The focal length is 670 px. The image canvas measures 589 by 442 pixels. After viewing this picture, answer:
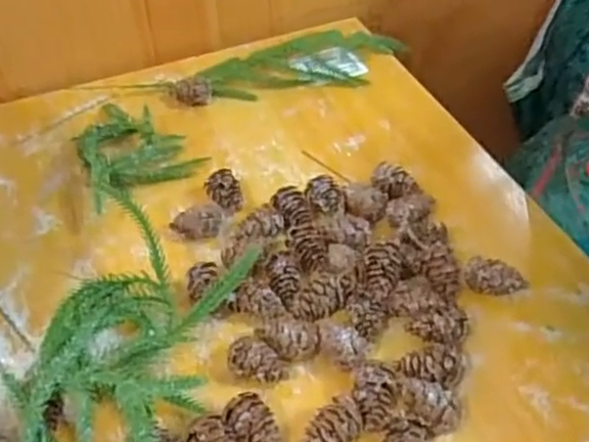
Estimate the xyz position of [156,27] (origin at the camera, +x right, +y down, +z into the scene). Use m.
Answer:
(-0.125, -0.176, 0.605)

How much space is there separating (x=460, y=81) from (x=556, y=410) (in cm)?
49.3

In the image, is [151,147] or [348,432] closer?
[348,432]

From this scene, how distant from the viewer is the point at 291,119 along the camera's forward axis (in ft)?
1.793

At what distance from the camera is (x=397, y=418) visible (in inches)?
13.37

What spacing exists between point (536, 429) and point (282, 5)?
0.459 m

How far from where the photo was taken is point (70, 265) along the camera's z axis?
1.449 ft

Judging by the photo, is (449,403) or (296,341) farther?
(296,341)

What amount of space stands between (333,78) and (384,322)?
0.868ft

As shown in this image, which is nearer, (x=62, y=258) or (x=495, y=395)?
(x=495, y=395)

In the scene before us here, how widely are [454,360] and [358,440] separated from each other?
0.217 feet

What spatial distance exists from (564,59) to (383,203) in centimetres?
38.0

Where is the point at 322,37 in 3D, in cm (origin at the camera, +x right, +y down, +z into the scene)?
(2.6, -17.0, 62.0)

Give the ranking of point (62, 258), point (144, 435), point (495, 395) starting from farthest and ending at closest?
point (62, 258), point (495, 395), point (144, 435)

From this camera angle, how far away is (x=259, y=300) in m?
0.392

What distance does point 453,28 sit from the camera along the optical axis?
742mm

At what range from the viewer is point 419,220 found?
0.433 meters

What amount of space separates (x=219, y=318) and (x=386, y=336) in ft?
0.331

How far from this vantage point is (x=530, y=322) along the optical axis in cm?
39.2

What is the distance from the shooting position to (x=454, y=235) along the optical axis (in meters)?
0.449

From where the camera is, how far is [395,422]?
0.339 meters

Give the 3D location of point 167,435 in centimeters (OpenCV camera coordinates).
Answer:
(-6.4, 10.8, 33.4)

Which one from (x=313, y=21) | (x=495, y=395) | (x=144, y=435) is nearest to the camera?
(x=144, y=435)
